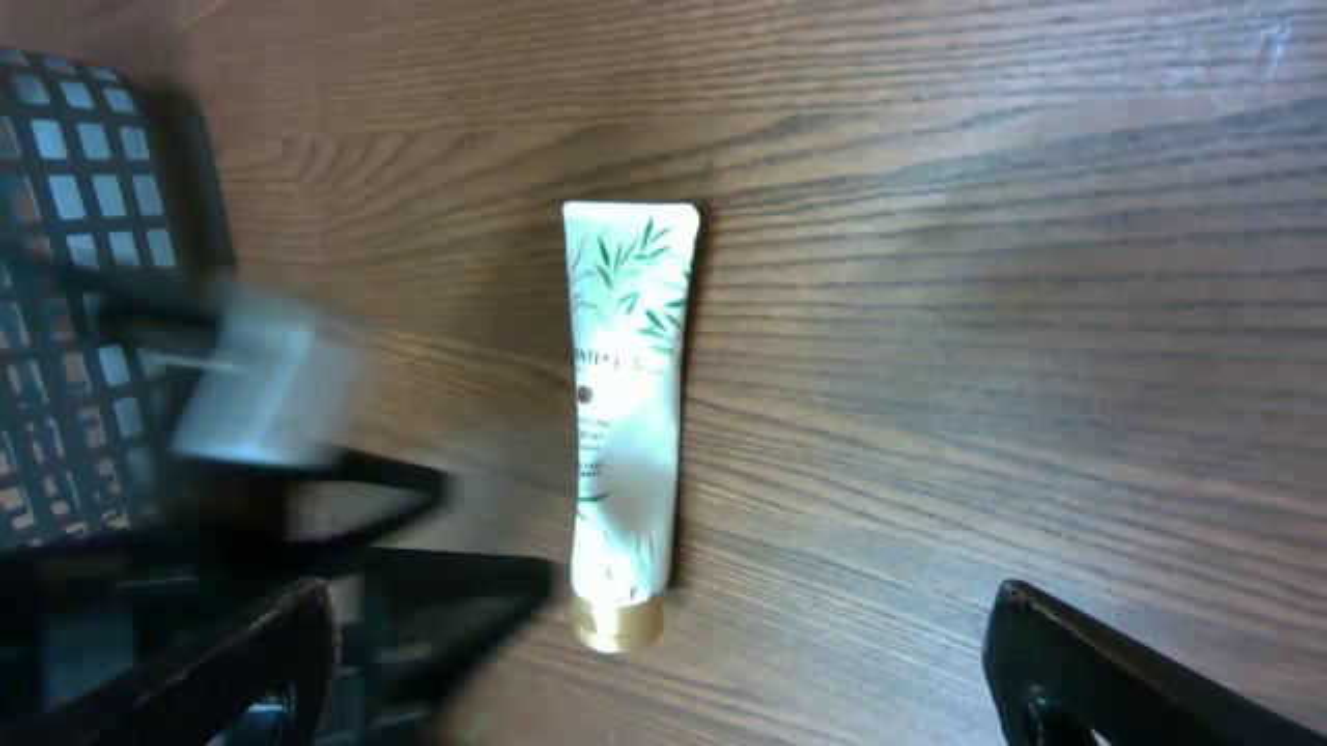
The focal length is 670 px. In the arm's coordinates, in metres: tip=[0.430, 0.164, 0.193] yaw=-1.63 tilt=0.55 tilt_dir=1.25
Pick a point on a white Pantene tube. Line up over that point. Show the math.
White Pantene tube: at (629, 239)
Where the gripper would land: (923, 335)
Gap right in the picture ~ -0.118 m
Gap up in the picture ~ 0.032 m
Picture right, in the arm's axes = (cos(yaw), sin(yaw)) = (cos(-1.63), sin(-1.63)) = (-0.059, -0.998)
Picture up, in the arm's axes = (-sin(yaw), cos(yaw)) = (0.998, -0.059)
Move = gap right * picture right + gap up * picture up = -0.118 * (-0.059, -0.998) + 0.032 * (0.998, -0.059) = (0.039, 0.116) m
New position = tip + move = (0.430, 0.164) + (0.039, 0.116) = (0.469, 0.280) m
Length of the move = sqrt(0.039**2 + 0.116**2) = 0.122 m
Lined up before the move (within 0.02 m)? 0.122 >= 0.02, so no
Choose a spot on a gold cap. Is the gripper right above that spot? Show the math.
Gold cap: at (614, 628)
Where the gripper would land: (923, 335)
Gap right in the picture ~ -0.113 m
Gap up in the picture ~ -0.147 m
Picture right, in the arm's axes = (cos(yaw), sin(yaw)) = (cos(-1.63), sin(-1.63)) = (-0.059, -0.998)
Picture up, in the arm's axes = (-sin(yaw), cos(yaw)) = (0.998, -0.059)
Move = gap right * picture right + gap up * picture up = -0.113 * (-0.059, -0.998) + (-0.147) * (0.998, -0.059) = (-0.140, 0.121) m
New position = tip + move = (0.430, 0.164) + (-0.140, 0.121) = (0.290, 0.285) m
Length of the move = sqrt((-0.140)**2 + 0.121**2) = 0.185 m
Lined up (within 0.02 m)? 0.185 >= 0.02, so no
